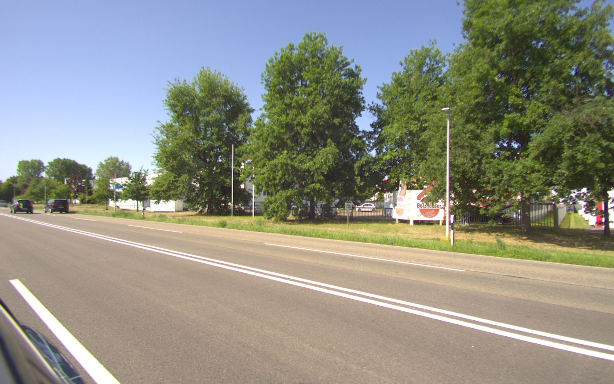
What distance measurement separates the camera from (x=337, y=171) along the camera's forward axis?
23520mm

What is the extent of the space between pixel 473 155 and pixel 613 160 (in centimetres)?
497

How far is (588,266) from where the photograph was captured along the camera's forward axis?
7.51m

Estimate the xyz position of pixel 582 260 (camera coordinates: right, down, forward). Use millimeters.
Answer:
(7048, 1714, 8023)

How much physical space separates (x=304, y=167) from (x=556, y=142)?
13633 mm

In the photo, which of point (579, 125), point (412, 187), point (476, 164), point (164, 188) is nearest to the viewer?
point (579, 125)

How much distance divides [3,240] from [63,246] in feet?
11.6

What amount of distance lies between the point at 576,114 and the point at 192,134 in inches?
1152

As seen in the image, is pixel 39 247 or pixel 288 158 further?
pixel 288 158

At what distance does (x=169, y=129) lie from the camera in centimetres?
3381

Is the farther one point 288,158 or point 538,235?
point 288,158

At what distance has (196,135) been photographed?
3221cm

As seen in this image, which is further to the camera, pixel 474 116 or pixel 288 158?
pixel 288 158

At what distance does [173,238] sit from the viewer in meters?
12.3

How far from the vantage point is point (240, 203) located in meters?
33.1

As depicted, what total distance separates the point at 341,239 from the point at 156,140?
2575cm

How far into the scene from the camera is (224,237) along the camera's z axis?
13191 millimetres

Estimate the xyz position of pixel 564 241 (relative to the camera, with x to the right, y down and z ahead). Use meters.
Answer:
(12.30, 2.29, 14.99)

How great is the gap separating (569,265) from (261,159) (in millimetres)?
19429

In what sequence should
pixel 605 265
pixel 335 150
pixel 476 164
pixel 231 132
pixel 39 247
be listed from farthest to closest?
pixel 231 132, pixel 335 150, pixel 476 164, pixel 39 247, pixel 605 265

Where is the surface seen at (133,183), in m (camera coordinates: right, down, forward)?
(-25.35, -1.03, 48.02)

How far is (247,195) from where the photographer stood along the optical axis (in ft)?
113

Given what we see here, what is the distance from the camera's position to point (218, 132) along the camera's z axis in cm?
3178
